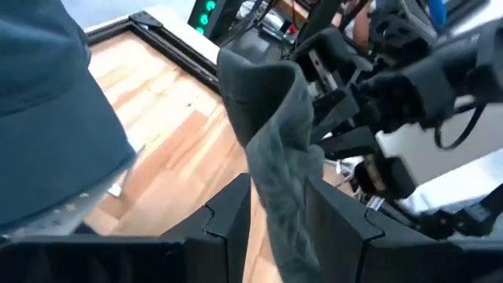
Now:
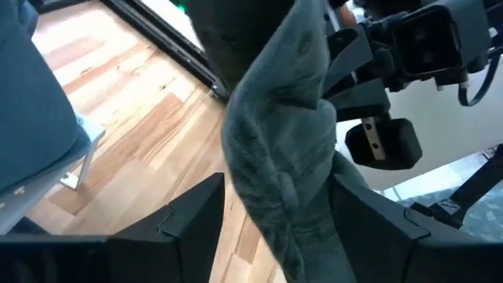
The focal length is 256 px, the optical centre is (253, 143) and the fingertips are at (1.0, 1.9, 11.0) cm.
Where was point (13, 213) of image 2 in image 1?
[76, 216]
